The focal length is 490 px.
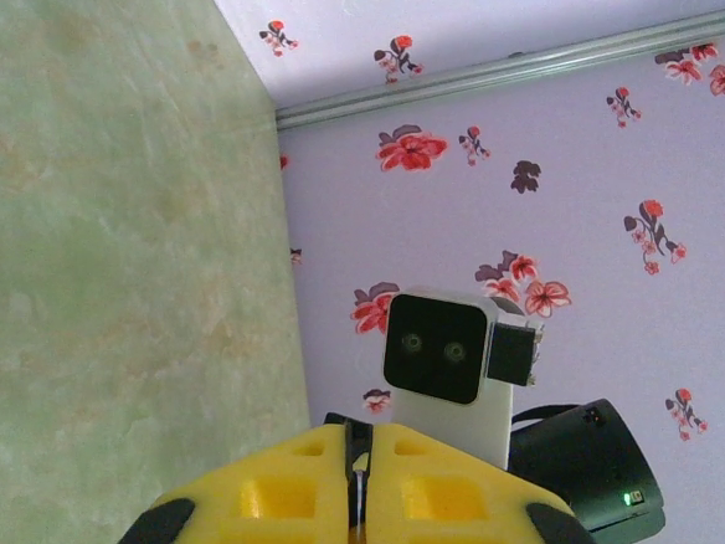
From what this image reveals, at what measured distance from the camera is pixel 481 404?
0.20m

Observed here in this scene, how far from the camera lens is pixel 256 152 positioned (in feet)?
2.19

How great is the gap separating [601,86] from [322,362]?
641 mm

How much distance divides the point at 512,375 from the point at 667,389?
2.112 ft

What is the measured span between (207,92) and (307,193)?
0.33 metres

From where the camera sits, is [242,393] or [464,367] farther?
[242,393]

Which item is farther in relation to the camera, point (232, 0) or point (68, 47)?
point (232, 0)

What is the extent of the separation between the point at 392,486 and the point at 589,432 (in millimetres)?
225

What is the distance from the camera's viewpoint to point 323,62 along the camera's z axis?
2.449 ft

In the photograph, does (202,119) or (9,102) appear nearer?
(9,102)

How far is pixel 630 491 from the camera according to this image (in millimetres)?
243

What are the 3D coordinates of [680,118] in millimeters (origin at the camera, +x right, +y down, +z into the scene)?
(507, -244, 778)

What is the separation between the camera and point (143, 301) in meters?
0.33

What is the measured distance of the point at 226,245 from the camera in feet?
1.64

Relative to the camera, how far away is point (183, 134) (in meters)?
0.44

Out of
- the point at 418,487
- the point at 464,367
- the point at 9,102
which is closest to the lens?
the point at 418,487

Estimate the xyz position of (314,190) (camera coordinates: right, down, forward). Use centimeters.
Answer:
(-8.2, -14.0, 83.5)

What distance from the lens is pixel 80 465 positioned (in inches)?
9.74

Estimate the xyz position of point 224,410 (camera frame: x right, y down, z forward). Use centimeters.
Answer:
(-12.2, 12.2, 42.8)

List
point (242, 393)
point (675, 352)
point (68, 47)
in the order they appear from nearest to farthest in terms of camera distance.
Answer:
1. point (68, 47)
2. point (242, 393)
3. point (675, 352)

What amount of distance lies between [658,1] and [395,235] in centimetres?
52.8

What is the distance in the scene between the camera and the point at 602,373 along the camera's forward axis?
2.360 ft

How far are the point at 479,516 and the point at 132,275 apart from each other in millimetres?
313
